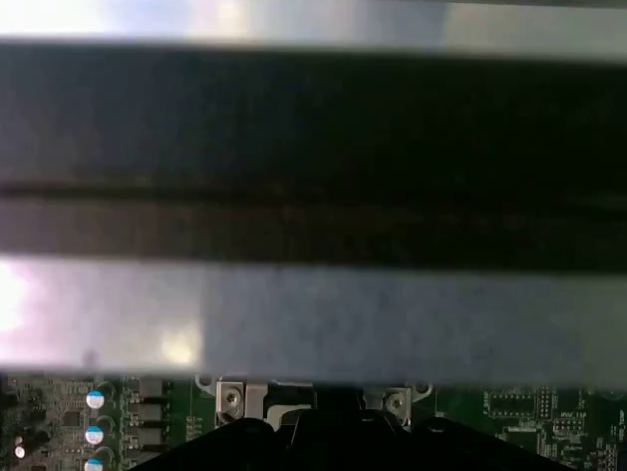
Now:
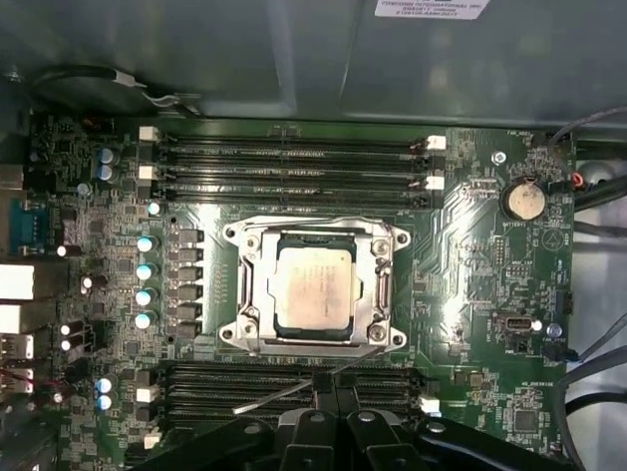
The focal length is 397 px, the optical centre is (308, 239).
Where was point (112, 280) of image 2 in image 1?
[56, 438]
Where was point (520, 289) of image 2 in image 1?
[571, 448]
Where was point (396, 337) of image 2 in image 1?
out of view
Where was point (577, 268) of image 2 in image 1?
out of view
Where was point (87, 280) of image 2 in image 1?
[19, 450]
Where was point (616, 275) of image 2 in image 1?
out of view
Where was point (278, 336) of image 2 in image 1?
out of view
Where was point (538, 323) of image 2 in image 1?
out of view
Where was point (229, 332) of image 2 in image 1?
out of view
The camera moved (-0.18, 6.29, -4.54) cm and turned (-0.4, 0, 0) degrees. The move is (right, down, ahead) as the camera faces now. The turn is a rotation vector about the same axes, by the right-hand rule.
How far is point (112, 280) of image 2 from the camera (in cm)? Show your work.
Same point in image 1: (56, 438)
Lens distortion: small
With the camera's turn undone = (56, 438) rotated by (0.4, 0, 0) degrees = (57, 435)
Shift in y = 435 - 280 = 155 px
Pixels from centre = 435 - 239 = 196 px
Depth = (focal length * move down - pixels from centre * move ahead) / shift = (397 * 6.29 - 196 * (-4.54)) / 155 = (2497.13 - (-889.84)) / 155 = 3386.97 / 155 = 21.9 cm
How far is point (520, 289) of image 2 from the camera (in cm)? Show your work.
Same point in image 1: (571, 448)
Lens distortion: small
With the camera's turn undone = (571, 448) rotated by (0.4, 0, 0) degrees = (570, 444)
Shift in y = 444 - 289 = 155 px
Pixels from centre = 444 - 239 = 205 px
Depth = (focal length * move down - pixels from centre * move ahead) / shift = (397 * 6.29 - 205 * (-4.54)) / 155 = (2497.13 - (-930.7)) / 155 = 3427.83 / 155 = 22.1 cm
